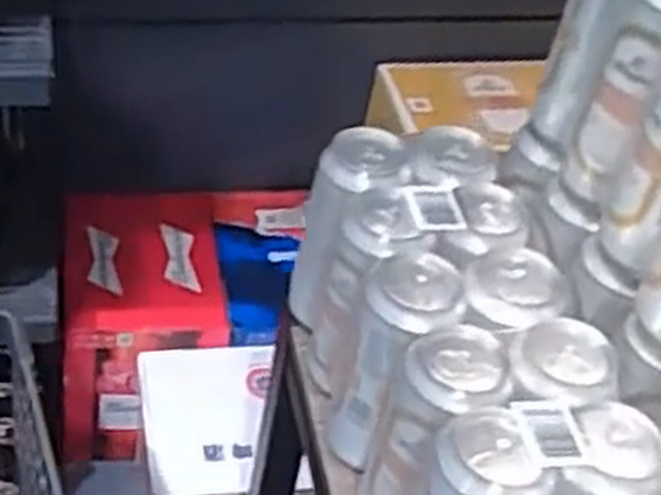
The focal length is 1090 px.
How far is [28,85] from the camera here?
1.08m

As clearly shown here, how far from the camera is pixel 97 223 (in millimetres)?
1635

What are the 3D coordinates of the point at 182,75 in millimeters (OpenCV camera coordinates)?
(-233, -269, 1701)

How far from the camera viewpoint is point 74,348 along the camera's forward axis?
1.52 metres

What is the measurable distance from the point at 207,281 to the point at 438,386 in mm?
1025

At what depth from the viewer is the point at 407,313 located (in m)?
0.70

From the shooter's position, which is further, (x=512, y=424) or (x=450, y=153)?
(x=450, y=153)

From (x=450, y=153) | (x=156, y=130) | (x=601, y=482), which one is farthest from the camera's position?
(x=156, y=130)

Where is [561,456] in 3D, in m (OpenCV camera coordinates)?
(0.124, 0.115, 0.626)

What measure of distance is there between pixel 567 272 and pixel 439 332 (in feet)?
0.45

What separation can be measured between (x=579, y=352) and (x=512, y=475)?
0.347ft

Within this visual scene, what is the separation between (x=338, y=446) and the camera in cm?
80.1

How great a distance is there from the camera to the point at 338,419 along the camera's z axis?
30.99 inches

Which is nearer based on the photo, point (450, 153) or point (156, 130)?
point (450, 153)

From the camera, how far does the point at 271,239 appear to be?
1751mm

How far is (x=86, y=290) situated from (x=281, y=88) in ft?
1.46

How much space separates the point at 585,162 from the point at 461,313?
0.16 meters

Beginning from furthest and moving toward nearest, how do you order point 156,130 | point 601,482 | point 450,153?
point 156,130 > point 450,153 > point 601,482

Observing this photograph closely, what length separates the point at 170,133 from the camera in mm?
1753

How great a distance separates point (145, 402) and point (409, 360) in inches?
33.88

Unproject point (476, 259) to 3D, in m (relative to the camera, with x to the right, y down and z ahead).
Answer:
(0.094, 0.008, 0.753)

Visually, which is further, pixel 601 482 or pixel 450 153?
pixel 450 153

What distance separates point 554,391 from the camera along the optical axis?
67.2 centimetres
